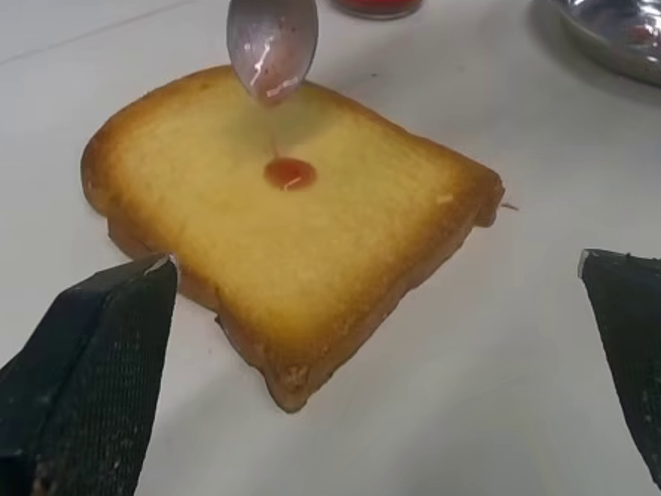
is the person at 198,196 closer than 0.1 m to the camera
I don't see any person in this image.

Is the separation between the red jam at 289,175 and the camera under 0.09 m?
No

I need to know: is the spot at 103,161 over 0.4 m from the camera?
No

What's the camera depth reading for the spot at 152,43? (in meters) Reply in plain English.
The spot at 152,43 sits about 0.296 m away.

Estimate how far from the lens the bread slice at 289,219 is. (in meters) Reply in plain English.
0.192 m, roughly.

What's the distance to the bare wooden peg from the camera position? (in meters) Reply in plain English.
There isn't a bare wooden peg in this view.

